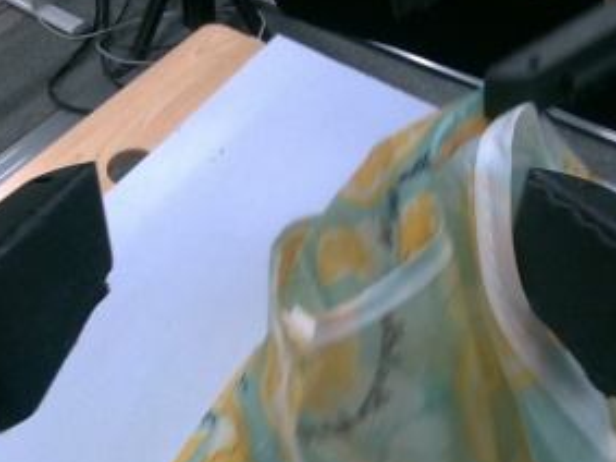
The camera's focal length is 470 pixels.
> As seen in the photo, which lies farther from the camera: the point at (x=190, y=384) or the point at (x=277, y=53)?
point at (x=277, y=53)
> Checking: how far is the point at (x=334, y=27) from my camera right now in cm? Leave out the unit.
163
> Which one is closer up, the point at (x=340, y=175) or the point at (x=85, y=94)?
point at (x=340, y=175)
